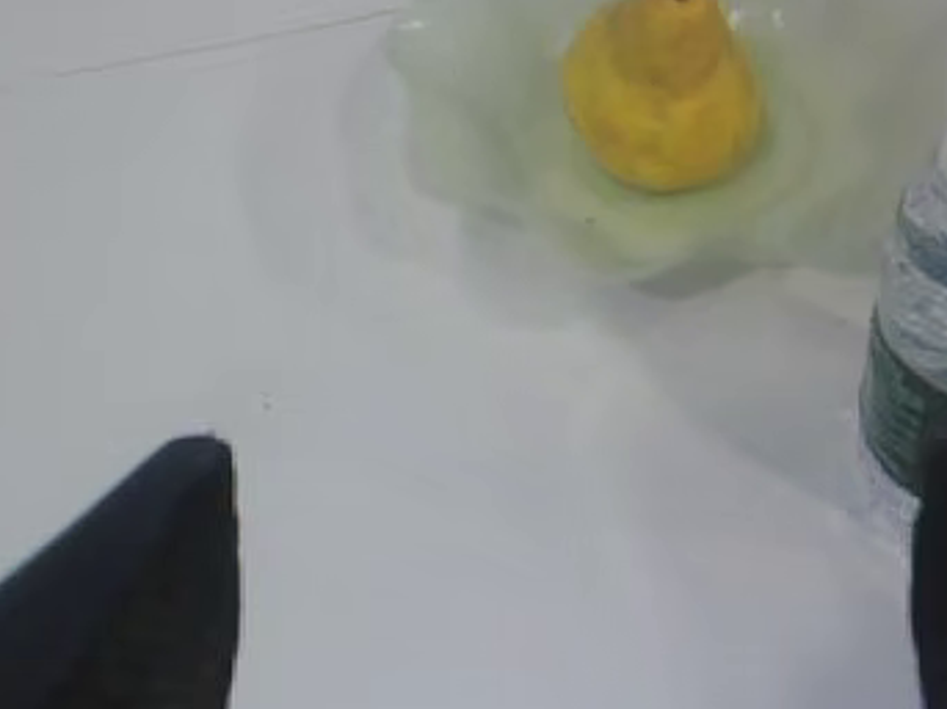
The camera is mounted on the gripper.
- Is the pear leftwards compared to the claw?
A: No
B: Yes
- A
- Is the plate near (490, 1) leftward or rightward of the gripper?
A: left
B: right
- A
- gripper pushed 20 cm where it points... still short of the plate?
A: Yes
B: No
- A
- What's the approach-axis offset to the pear from the fingertips?
A: 18.4 cm
B: 33.7 cm
C: 10.0 cm
D: 61.9 cm
- B
